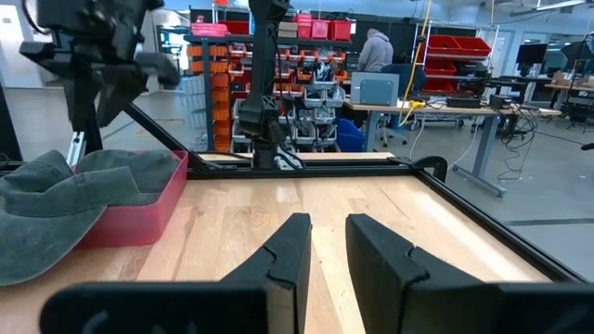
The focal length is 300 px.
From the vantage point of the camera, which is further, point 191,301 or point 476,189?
point 476,189

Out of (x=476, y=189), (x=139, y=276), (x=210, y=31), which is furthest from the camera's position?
(x=476, y=189)

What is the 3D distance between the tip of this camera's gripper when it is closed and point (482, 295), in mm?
72

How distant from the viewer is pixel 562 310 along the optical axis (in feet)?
0.116

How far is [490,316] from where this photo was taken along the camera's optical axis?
3.7 cm

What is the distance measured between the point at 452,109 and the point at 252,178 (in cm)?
219.2

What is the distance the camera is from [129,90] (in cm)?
38.5

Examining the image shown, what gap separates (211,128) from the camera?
2643 millimetres

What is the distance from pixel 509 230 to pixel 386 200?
20.6 cm

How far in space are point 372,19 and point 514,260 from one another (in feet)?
15.357

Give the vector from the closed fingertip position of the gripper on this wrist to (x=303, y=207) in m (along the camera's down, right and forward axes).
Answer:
(0.055, -0.001, 0.454)

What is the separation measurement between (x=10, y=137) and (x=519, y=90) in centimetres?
605.2

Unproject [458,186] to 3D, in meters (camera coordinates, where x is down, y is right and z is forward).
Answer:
(0.167, 1.520, 2.818)

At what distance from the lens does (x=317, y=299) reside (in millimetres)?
349

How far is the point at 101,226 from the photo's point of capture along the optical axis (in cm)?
40.8

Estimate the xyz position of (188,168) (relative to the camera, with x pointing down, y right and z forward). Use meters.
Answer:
(0.000, -0.240, 0.658)

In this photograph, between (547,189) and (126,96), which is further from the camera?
(547,189)

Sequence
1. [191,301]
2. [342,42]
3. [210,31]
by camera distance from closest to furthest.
[191,301]
[342,42]
[210,31]

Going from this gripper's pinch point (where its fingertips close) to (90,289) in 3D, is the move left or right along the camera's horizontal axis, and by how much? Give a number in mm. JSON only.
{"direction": "left", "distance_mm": 35}

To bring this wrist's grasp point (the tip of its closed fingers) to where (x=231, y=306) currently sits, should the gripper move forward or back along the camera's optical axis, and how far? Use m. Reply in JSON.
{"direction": "back", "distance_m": 0.074}

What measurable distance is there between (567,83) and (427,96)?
4.141m

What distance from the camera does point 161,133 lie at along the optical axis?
61.8cm

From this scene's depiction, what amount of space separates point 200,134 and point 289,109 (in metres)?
0.961

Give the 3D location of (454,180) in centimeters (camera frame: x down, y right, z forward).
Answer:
(11.9, 153.8, 293.6)

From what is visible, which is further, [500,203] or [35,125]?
[35,125]

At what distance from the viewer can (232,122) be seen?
2685 millimetres

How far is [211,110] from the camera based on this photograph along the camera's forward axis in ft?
8.502
